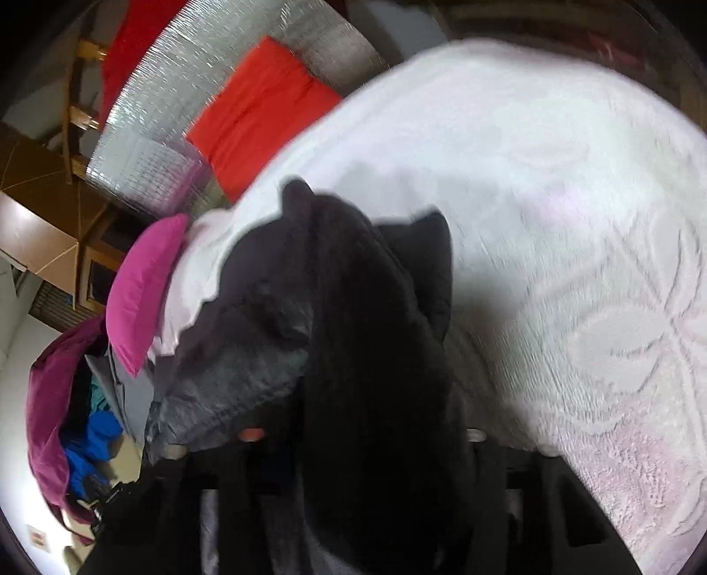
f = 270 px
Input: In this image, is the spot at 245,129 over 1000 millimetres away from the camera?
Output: nope
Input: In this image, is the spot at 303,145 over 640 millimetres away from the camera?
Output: nope
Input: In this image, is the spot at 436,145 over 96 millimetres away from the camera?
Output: yep
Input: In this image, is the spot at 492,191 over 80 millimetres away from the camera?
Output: yep
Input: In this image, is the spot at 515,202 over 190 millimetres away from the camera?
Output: nope
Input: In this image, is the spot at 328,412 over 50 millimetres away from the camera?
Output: yep
